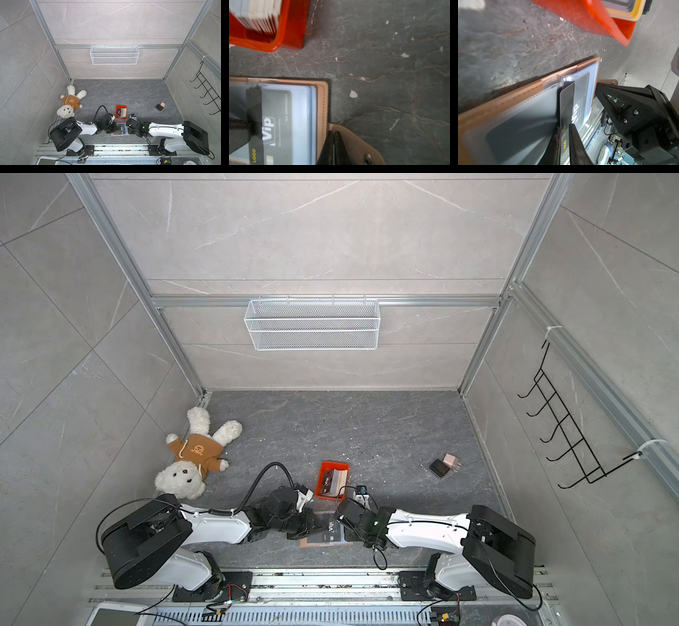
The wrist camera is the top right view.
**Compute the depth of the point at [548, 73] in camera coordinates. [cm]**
The camera is 7.3 centimetres from the point at [548, 73].

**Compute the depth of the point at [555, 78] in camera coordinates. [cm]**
The camera is 7.6 centimetres from the point at [555, 78].

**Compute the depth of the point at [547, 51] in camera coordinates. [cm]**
The camera is 6.6 centimetres from the point at [547, 51].

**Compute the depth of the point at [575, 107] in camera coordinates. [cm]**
The camera is 10.8 centimetres from the point at [575, 107].

